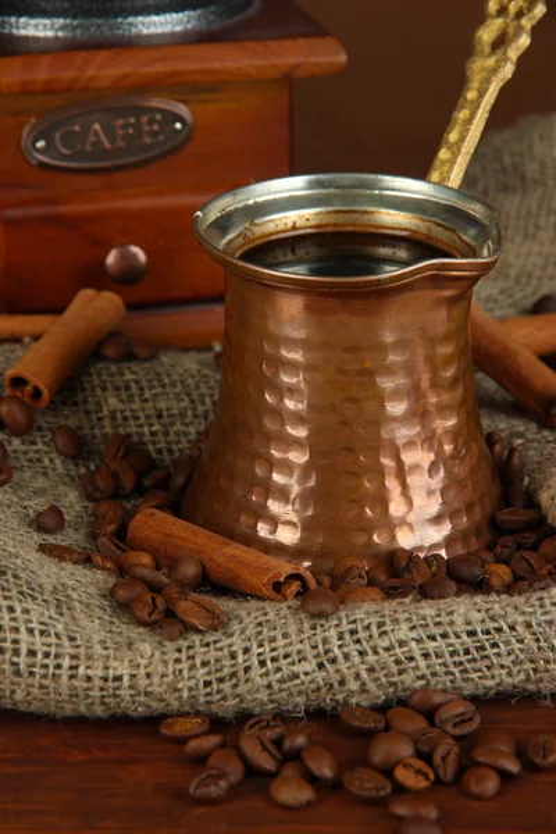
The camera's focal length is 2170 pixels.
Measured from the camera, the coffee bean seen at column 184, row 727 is 49.5 cm away.
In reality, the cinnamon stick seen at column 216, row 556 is 1.0 cm wide.
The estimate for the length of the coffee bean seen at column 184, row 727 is 1.1 cm.
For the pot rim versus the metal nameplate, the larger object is the pot rim.
